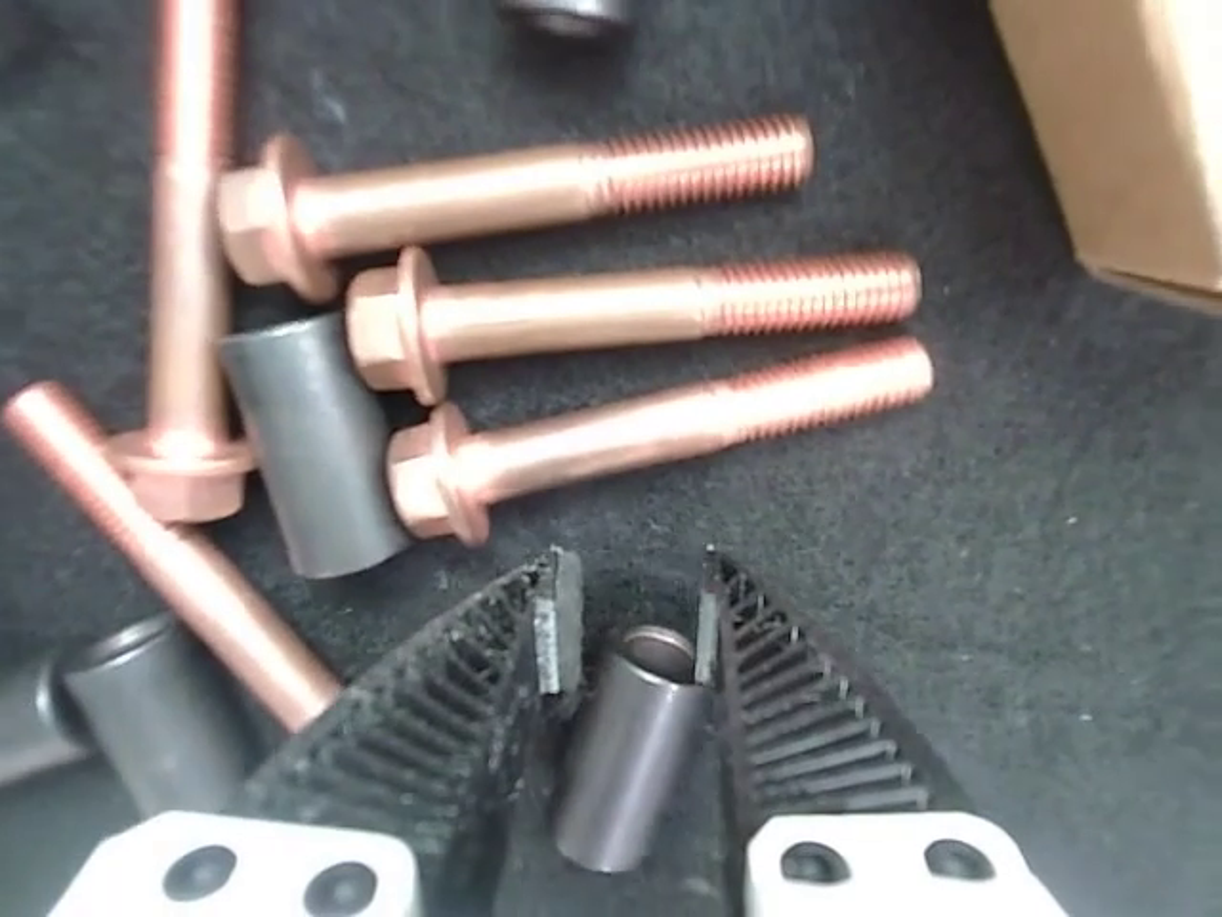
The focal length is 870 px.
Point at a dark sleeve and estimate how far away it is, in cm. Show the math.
Position in the image: (623, 757)
Edges: (575, 728), (685, 772)
Size in pixels = √((685 - 575)² + (772 - 728)²) = 118 px
True size ≈ 1.9 cm
Distance from the camera = focal length × true size / size in pixels = 870 × 1.9 / 118 = 14.0 cm
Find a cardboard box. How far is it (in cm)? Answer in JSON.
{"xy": [1127, 136], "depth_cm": 10.1}
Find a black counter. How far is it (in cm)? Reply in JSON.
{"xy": [991, 575], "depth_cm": 13.9}
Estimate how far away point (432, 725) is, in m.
0.094
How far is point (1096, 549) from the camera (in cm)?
13.7
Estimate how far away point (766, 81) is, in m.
0.119
